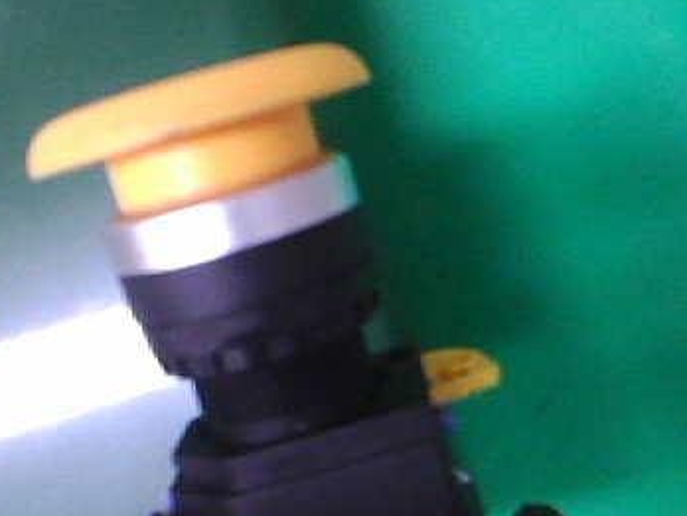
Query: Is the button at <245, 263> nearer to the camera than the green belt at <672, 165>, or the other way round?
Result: the button
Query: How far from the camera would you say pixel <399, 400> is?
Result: 10.4 cm
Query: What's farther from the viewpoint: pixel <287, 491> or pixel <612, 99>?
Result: pixel <612, 99>
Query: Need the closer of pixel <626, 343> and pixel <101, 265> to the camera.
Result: pixel <101, 265>
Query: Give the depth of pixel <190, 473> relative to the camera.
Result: 10.5 cm
